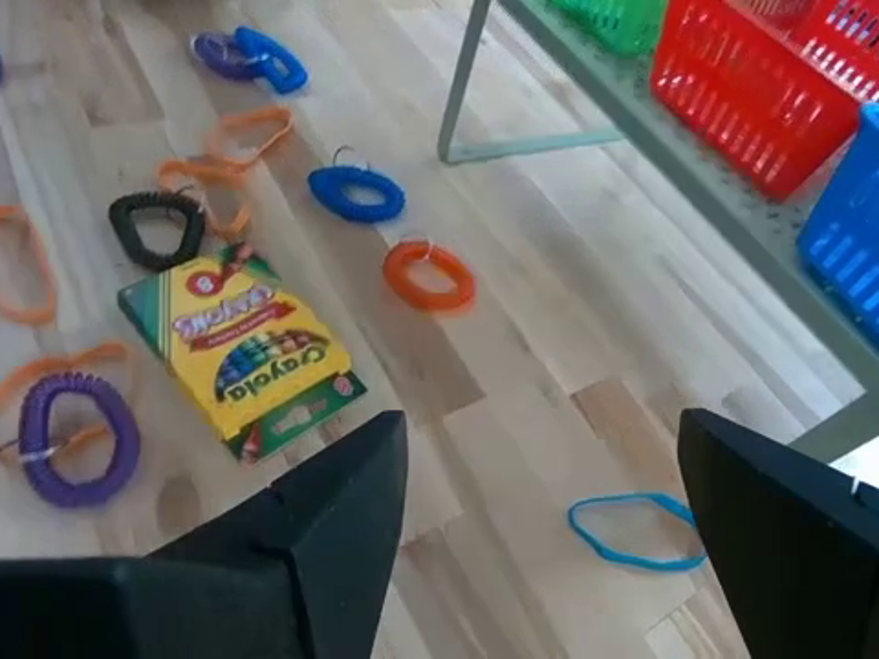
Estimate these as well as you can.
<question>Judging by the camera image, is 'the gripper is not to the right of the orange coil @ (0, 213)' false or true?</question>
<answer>false</answer>
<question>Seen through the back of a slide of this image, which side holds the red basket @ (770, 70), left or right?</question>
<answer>left</answer>
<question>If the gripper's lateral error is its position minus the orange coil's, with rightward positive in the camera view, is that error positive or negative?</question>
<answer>positive</answer>
